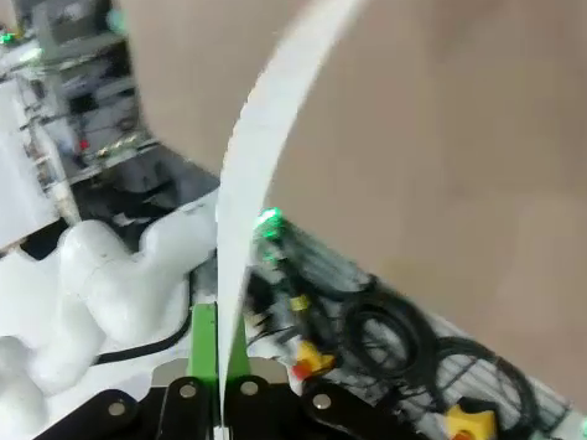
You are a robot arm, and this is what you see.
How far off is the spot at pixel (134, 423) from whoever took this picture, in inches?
around 3.6 in
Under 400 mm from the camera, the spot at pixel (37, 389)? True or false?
false
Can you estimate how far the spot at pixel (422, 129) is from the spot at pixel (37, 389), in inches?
around 32.5 in
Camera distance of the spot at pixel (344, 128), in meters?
around 0.448 m
